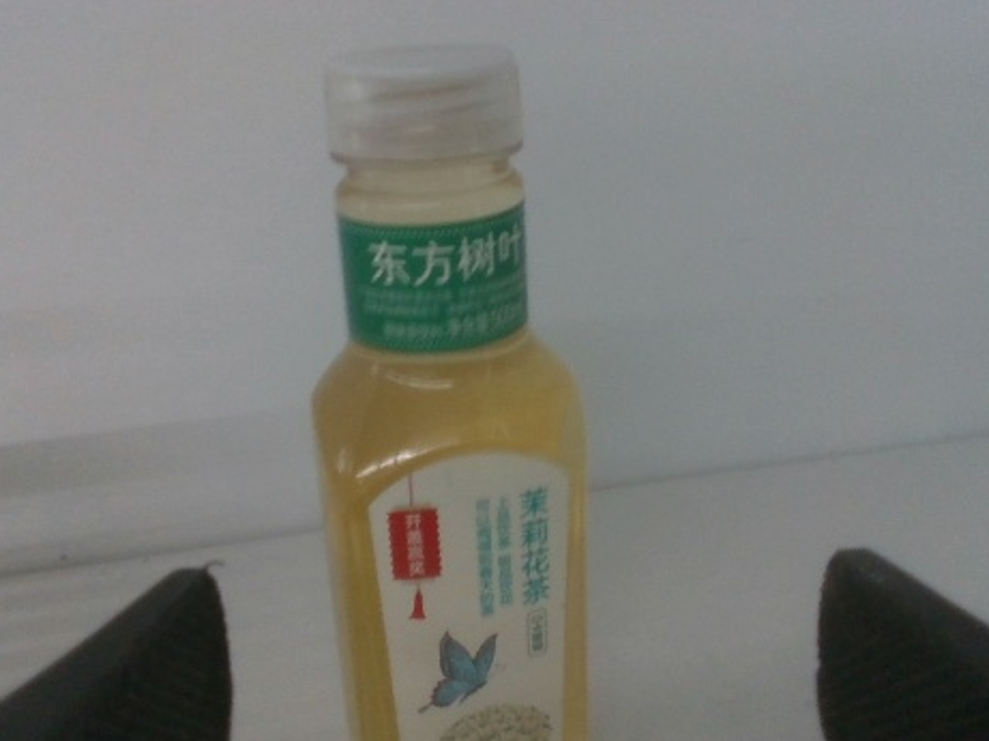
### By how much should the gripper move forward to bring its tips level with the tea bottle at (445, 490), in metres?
0.086 m

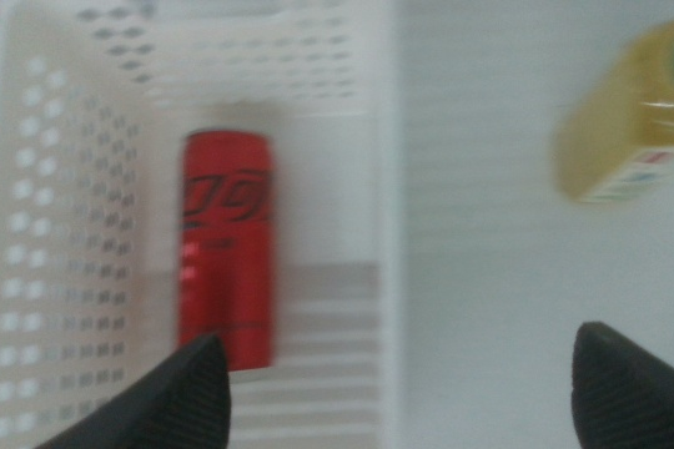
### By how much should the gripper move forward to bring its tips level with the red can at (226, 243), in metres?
0.175 m

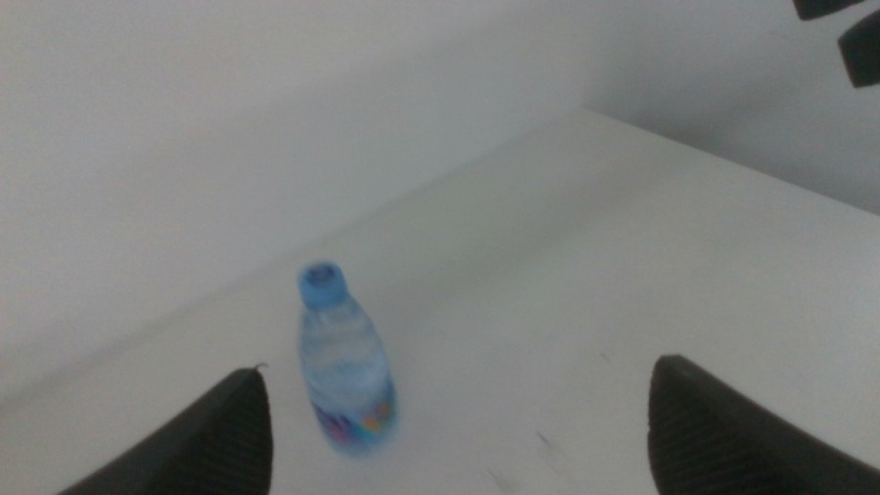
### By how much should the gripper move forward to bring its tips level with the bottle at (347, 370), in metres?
0.278 m

